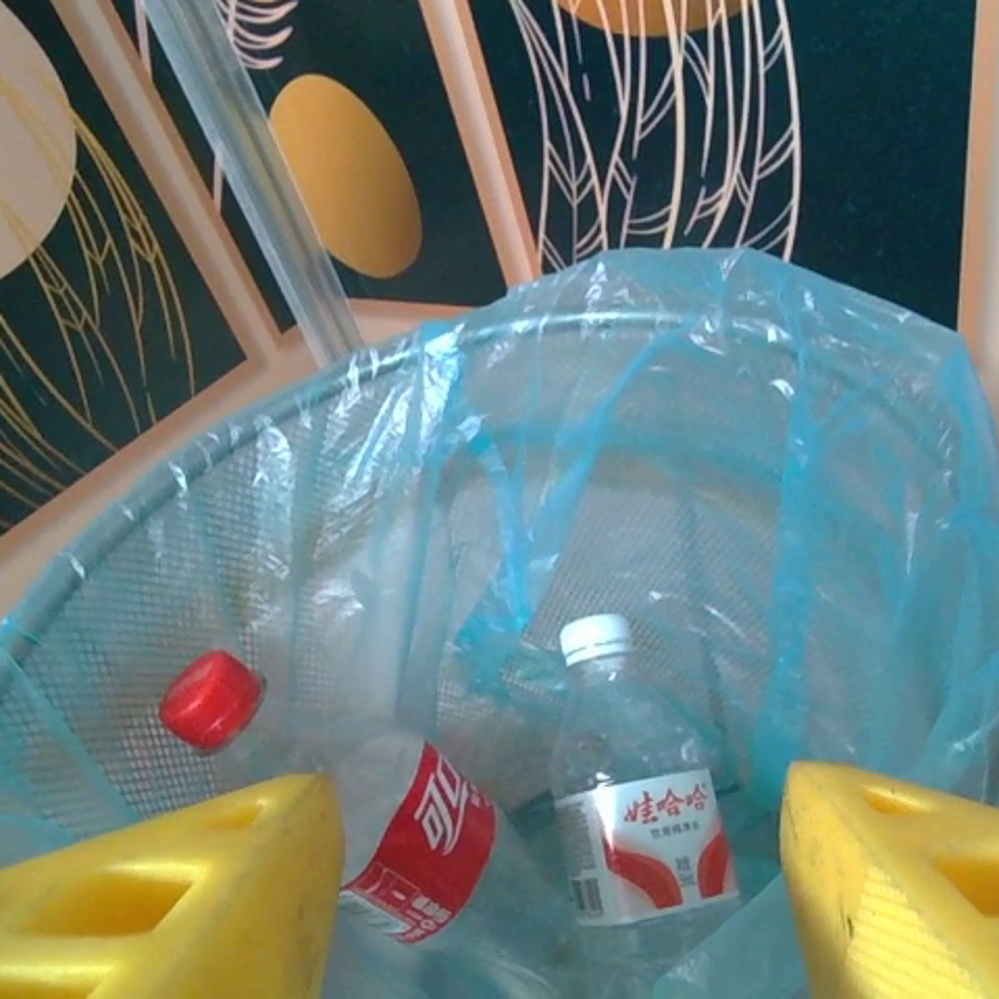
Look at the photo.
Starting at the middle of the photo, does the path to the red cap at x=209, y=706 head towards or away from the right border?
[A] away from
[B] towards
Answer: A
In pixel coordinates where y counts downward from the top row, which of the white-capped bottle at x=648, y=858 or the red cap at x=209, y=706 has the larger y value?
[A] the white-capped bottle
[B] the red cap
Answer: A
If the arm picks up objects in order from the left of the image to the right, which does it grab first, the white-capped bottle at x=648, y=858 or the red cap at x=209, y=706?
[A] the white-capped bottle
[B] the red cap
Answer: B
